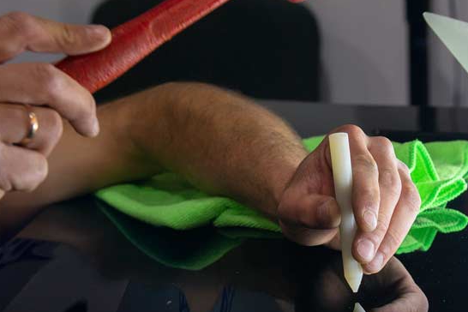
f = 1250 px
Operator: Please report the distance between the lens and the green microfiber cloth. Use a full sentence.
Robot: The range from the camera to the green microfiber cloth is 112.0 cm.
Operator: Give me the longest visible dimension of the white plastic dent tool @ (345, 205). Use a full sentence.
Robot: The maximum extent of the white plastic dent tool @ (345, 205) is roughly 12.2 cm.
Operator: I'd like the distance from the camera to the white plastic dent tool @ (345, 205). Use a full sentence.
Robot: The range from the camera to the white plastic dent tool @ (345, 205) is 97.6 cm.
